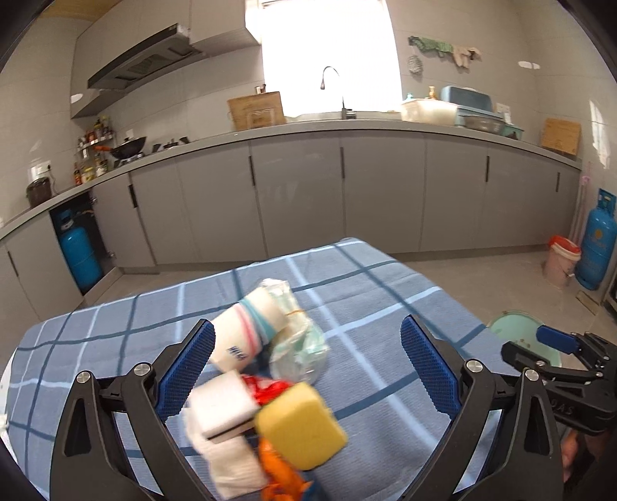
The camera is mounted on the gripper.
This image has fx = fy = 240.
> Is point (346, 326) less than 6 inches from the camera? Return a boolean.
false
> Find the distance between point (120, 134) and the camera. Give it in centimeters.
148.2 centimeters or so.
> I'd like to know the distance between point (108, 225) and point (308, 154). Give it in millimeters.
Estimated: 1469 millimeters.
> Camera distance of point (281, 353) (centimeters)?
I'd say 22.1 centimeters.
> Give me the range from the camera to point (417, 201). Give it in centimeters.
Roughly 111.8 centimeters.
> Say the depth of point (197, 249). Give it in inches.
Looks like 52.3 inches.
